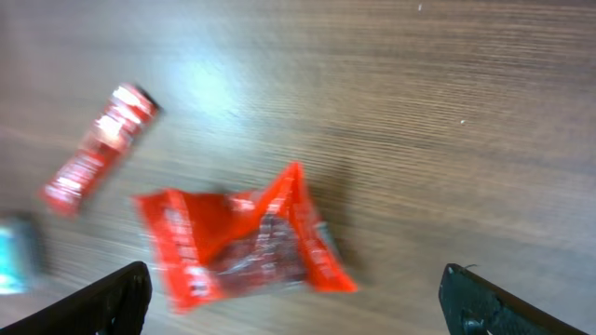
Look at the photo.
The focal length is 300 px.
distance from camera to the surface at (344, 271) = 9.4 inches.
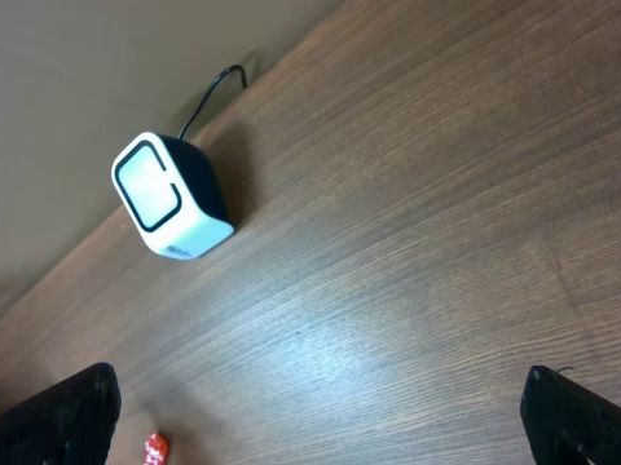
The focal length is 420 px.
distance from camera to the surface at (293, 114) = 17.0 inches.
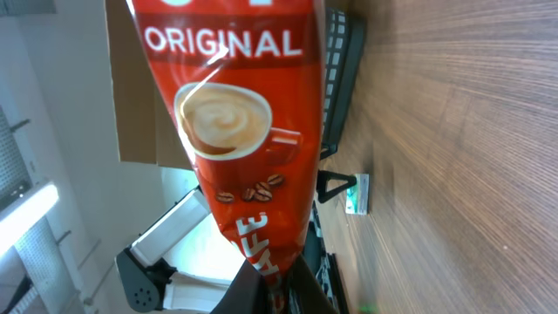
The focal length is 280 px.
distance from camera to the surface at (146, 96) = 38.7 inches.
